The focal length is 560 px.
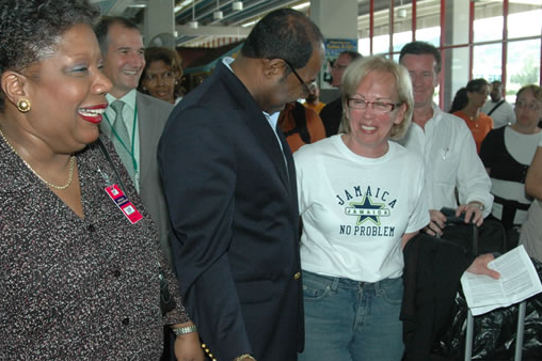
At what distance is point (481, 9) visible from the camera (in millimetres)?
12170

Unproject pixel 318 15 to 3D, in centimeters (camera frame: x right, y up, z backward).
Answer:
(85, 296, -1016)

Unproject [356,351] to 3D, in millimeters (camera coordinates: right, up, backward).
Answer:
(310, -617, -2022)

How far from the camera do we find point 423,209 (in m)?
2.15

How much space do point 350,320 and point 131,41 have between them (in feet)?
5.11

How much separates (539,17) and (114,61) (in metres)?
9.63

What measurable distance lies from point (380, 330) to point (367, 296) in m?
0.14

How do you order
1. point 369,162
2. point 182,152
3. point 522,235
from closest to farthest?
1. point 182,152
2. point 369,162
3. point 522,235

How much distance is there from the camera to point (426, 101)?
113 inches

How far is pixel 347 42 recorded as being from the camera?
33.6 feet

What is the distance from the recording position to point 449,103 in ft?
43.3

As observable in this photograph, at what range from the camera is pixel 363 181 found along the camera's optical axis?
201 cm

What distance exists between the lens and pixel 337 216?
6.44 ft

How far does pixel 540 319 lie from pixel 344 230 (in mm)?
1004

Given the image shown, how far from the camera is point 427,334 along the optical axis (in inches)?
82.1

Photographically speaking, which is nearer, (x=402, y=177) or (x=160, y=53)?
(x=402, y=177)

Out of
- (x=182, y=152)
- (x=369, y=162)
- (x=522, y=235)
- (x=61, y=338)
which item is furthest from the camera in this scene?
(x=522, y=235)

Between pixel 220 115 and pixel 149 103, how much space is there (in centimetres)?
113

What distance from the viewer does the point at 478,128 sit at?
6.29 meters

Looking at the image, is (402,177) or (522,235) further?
(522,235)

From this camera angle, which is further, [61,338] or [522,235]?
[522,235]

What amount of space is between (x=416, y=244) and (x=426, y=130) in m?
0.91

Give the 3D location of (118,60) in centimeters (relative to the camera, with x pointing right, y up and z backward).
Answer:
(-67, 53, -252)
